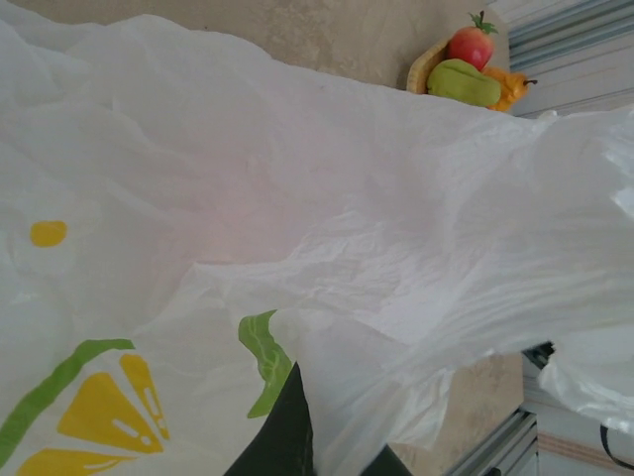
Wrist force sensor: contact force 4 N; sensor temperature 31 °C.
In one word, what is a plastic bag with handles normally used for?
Carrying
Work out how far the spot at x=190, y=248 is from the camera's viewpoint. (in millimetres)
245
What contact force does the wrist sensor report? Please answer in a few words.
4 N
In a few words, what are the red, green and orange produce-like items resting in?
A tan, shallow container
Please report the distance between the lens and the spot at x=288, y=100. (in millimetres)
300
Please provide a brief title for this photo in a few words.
Citrus-Print White Plastic Bag
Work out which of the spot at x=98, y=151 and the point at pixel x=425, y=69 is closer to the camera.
spot at x=98, y=151
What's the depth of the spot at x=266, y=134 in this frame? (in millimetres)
286
